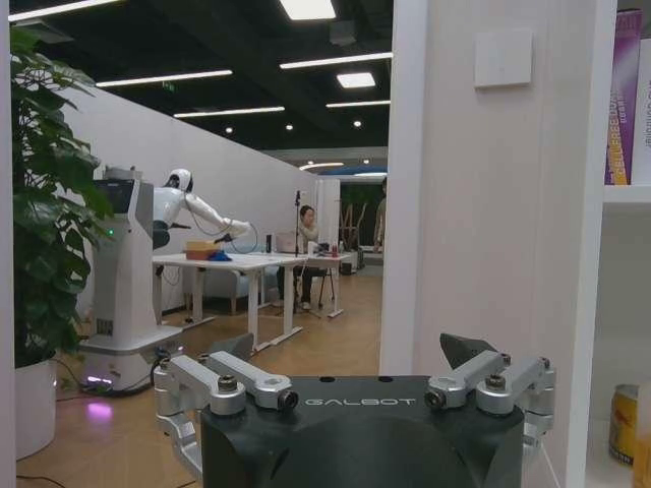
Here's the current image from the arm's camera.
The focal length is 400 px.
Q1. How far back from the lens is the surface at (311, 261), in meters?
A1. 4.430 meters

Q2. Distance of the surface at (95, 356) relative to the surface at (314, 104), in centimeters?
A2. 591.6 centimeters

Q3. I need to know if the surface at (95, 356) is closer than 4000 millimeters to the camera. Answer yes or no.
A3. Yes

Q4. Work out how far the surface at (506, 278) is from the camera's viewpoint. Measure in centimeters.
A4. 69.3 centimeters

